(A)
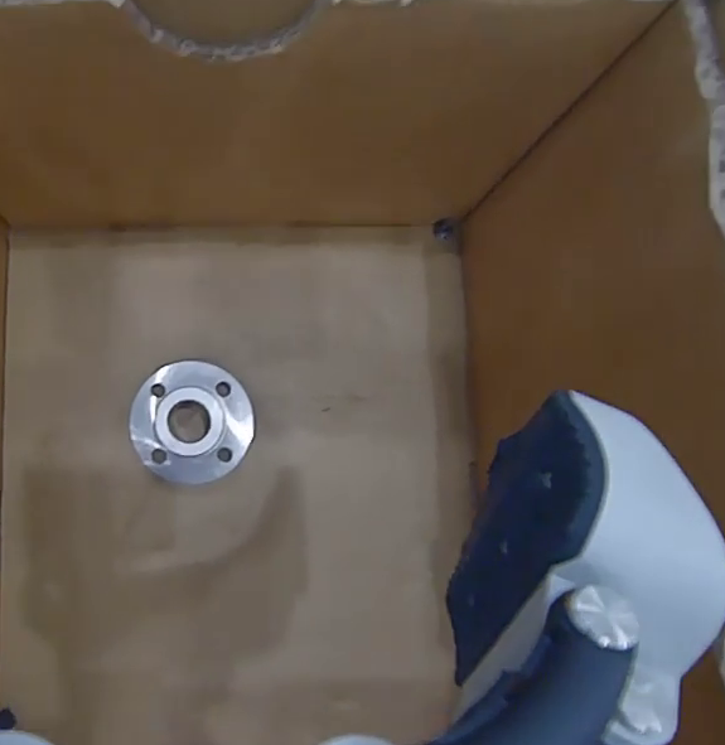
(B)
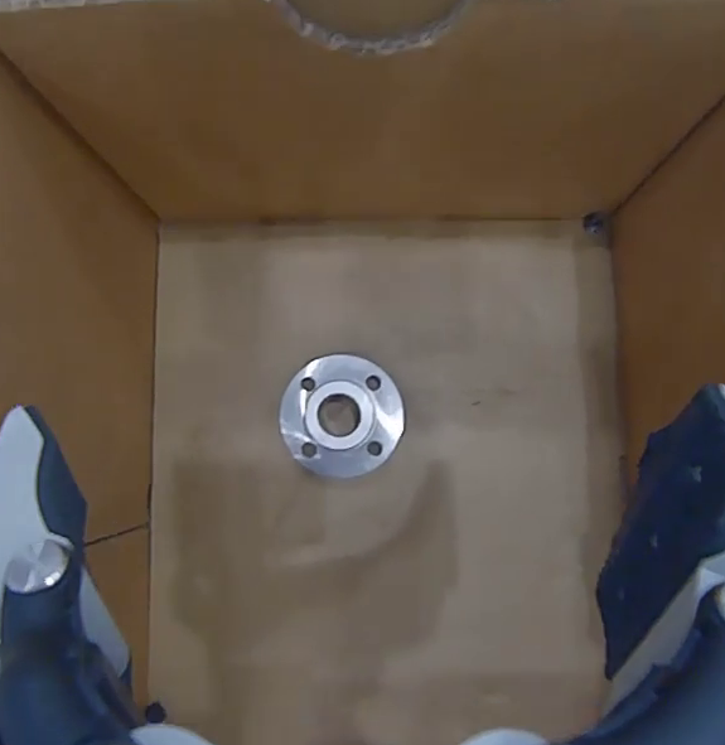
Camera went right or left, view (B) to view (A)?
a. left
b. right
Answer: b
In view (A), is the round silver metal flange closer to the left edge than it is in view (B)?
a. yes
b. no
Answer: a
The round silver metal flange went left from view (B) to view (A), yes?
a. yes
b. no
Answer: a
